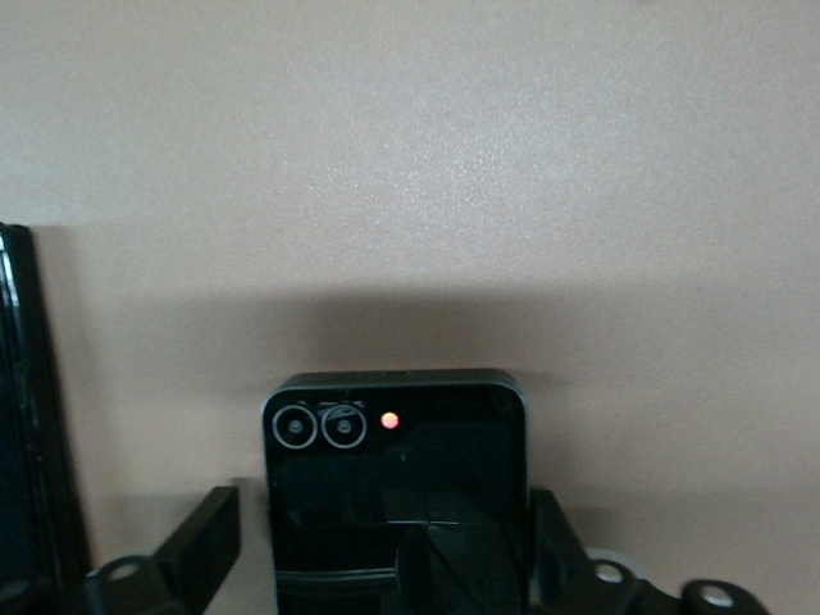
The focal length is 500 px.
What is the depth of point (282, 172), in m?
0.138
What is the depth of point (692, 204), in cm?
13.3
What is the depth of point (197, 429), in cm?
14.8
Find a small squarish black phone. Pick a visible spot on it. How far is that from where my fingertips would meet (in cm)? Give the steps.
Where the fingertips would meet: at (382, 500), depth ~ 16.4 cm
Small squarish black phone: at (397, 468), depth ~ 12.8 cm
Ahead = object depth - fingertip depth = 12.8 - 16.4 = -3.6 cm
Right of the fingertips ~ 0.6 cm
Down from the fingertips ~ -2.2 cm
Total distance = sqrt(ahead**2 + right**2 + down**2) = sqrt((-3.6)**2 + 0.6**2 + (-2.2)**2) = 4.3 cm
